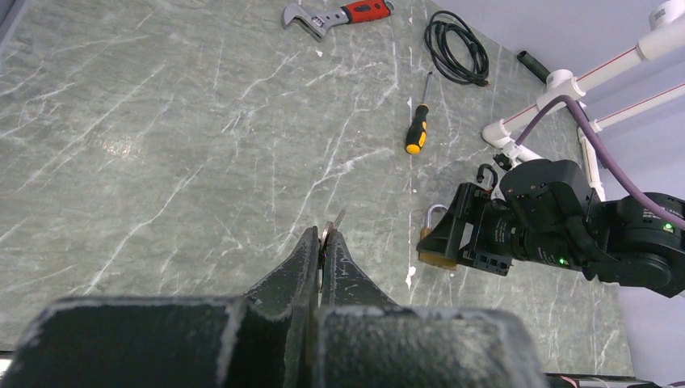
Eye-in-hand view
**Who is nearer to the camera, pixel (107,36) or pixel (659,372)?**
pixel (107,36)

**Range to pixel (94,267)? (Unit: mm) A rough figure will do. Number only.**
323

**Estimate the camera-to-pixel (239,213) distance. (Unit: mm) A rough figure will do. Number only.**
404

